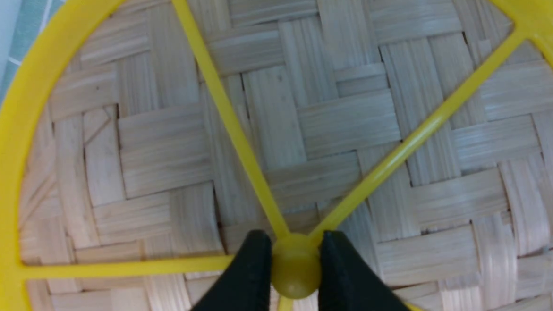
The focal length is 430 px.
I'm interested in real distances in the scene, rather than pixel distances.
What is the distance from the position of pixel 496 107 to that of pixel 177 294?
0.10 metres

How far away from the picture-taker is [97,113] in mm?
118

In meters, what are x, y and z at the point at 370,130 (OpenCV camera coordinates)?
(0.025, -0.007, 0.114)

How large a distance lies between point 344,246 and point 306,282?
1.3 cm

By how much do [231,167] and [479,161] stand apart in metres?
0.07

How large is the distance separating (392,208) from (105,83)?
8.7 cm

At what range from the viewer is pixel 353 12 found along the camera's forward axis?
4.63 inches

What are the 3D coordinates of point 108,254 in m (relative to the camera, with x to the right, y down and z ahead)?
(-0.045, 0.027, 0.117)

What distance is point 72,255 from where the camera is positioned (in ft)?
0.39

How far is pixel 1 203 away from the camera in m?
0.12

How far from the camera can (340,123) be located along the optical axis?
113mm

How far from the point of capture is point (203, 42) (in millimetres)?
116

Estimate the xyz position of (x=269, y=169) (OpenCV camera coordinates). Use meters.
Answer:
(-0.002, 0.004, 0.112)

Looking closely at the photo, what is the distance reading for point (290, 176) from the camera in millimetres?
112

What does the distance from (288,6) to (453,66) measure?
50 mm

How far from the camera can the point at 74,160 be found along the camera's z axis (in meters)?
0.12

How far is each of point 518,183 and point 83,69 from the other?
4.94 inches

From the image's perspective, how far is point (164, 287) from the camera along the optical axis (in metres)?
0.12
